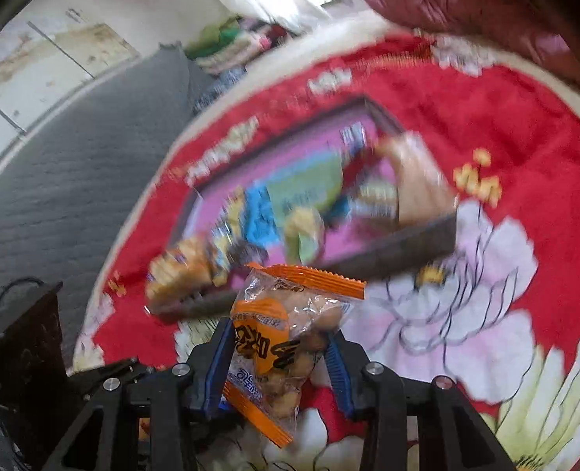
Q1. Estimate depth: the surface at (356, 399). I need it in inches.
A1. 2.4

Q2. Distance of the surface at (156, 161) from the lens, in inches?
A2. 34.3

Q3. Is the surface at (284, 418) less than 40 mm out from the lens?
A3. no

